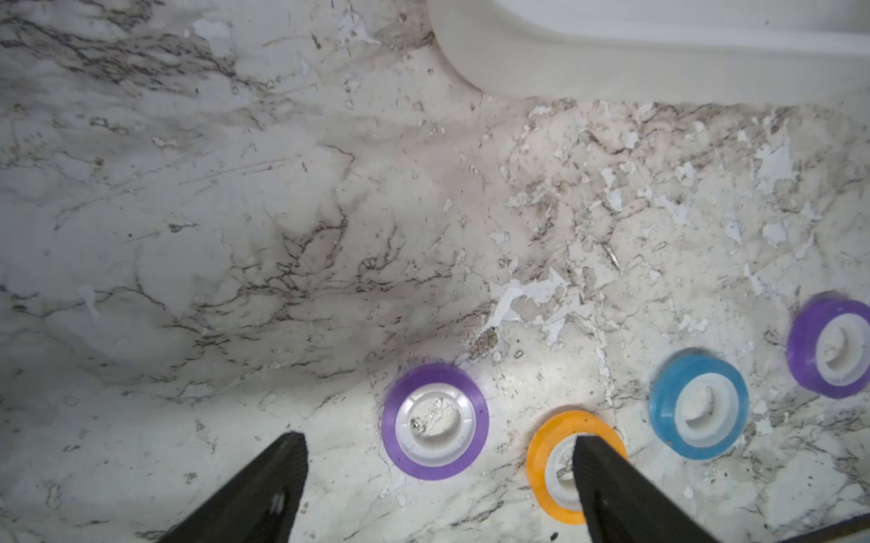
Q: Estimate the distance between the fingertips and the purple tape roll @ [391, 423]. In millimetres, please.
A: 61 millimetres
